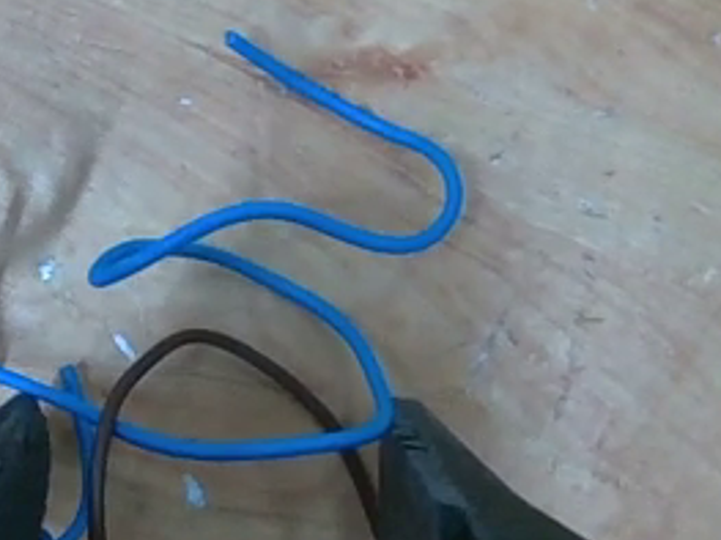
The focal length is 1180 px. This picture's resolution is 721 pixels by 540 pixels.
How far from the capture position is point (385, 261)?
0.497ft

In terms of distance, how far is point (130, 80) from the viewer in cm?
14.9

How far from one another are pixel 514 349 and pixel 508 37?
0.129 feet

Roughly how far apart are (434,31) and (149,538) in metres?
0.075

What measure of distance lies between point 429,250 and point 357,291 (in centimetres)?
1.0

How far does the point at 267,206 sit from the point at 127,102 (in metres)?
0.022

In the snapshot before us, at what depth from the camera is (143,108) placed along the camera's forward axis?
14.9cm

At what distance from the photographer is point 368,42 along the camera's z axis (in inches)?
5.89

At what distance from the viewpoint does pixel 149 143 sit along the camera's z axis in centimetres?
14.9

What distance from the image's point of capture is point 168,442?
0.491ft

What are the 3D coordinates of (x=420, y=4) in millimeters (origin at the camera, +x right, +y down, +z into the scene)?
(7, -33, 149)

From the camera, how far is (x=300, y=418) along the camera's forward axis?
15.2cm

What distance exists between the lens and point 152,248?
0.488 ft

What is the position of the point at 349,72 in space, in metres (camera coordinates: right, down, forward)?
(-0.002, -0.025, 0.150)

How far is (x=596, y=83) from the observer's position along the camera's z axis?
0.495 ft

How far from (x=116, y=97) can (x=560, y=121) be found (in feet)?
0.185

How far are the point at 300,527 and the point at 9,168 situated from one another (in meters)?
0.060

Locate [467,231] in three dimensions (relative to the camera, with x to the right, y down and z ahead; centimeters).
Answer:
(1.3, -0.5, 15.2)
